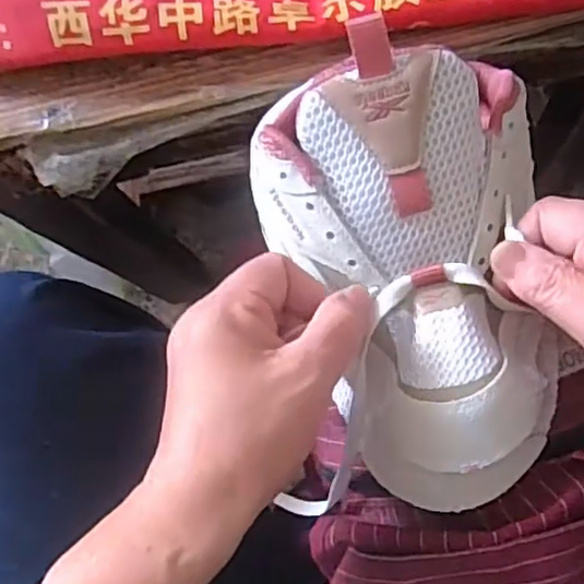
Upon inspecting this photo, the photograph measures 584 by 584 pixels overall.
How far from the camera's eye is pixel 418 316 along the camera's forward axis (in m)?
0.308

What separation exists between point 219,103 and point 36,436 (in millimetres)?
191

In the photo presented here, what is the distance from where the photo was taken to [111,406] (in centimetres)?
37.2

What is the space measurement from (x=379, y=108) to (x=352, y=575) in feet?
0.727

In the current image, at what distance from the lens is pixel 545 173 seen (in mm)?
582

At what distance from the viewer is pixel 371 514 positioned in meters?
0.375

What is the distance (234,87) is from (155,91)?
0.040 meters

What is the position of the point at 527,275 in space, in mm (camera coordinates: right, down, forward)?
(101, -7, 283)

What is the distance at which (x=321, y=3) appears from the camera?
1.141 ft

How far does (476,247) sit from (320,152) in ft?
0.268

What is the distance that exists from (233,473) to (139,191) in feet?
1.550

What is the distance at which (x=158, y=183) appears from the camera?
68.9 centimetres

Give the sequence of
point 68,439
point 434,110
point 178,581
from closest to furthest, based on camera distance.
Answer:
1. point 178,581
2. point 434,110
3. point 68,439

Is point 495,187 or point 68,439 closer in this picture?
point 495,187

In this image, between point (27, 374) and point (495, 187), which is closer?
point (495, 187)

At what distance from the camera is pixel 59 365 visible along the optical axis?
0.363 meters

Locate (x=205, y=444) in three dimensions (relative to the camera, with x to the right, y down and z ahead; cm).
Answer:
(-3.0, 5.7, 25.8)

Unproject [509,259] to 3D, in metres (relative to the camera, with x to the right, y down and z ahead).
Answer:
(0.096, -0.014, 0.293)

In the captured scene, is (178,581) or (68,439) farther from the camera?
(68,439)

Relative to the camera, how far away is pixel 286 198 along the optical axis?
0.320 m

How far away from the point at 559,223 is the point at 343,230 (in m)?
0.095

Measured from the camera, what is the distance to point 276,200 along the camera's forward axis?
1.068ft

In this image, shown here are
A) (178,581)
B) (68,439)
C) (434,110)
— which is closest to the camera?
(178,581)
